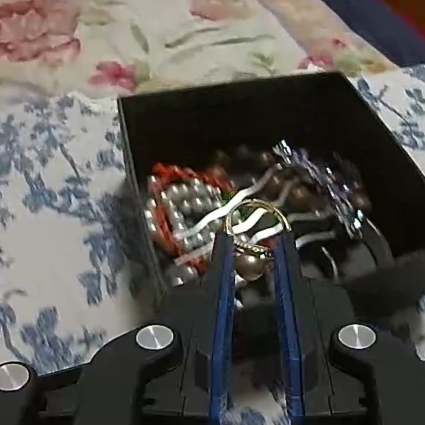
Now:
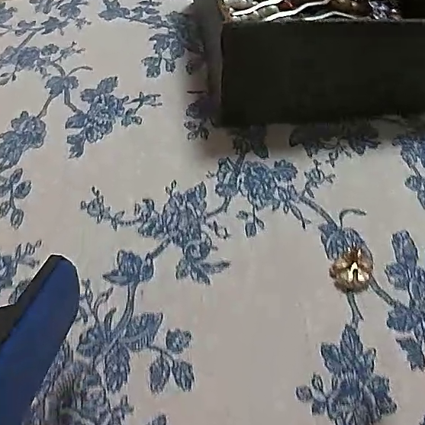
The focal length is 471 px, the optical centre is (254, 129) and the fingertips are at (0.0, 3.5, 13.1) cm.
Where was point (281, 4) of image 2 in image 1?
[228, 216]
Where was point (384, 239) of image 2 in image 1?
out of view
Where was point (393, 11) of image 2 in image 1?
[356, 189]
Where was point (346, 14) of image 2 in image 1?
[305, 217]
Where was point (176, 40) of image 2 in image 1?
[113, 242]
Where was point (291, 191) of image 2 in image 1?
out of view
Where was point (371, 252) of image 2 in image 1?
out of view
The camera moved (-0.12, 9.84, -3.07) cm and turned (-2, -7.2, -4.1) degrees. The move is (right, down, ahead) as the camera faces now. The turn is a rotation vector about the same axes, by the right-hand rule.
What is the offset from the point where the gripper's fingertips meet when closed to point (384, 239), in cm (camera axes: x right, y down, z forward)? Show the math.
Match in image 1: out of view, so can't triangulate
Depth ~ 18.0 cm
Right of the camera ~ 5.2 cm
Down from the camera ~ 4.4 cm
Offset = (right, down, depth) - fingertips = (5.2, 4.4, 18.0) - (0.0, 3.5, 13.1) = (5.2, 0.9, 4.9) cm
Between the fingers? no
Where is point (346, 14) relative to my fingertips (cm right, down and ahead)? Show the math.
Match in image 1: (305, 217)
Lens distortion: small
Corrected for the turn = (305, 217) rotated by (2, 7.2, 4.1) degrees = (359, 207)
Shift in y = 207 - 14 = 193 px
Pixels from centre = 207 - 129 = 78 px
Depth = (focal length * move down - pixels from centre * move ahead) / shift = (471 * 9.84 - 78 * (-3.07)) / 193 = (4634.64 - (-239.46)) / 193 = 4874.1 / 193 = 25.3 cm
Right of the camera ~ 5.0 cm
Down from the camera ~ -6.4 cm
Offset = (right, down, depth) - fingertips = (5.0, -6.4, 25.3) - (0.0, 3.5, 13.1) = (5.0, -9.9, 12.2) cm
Between the fingers? no
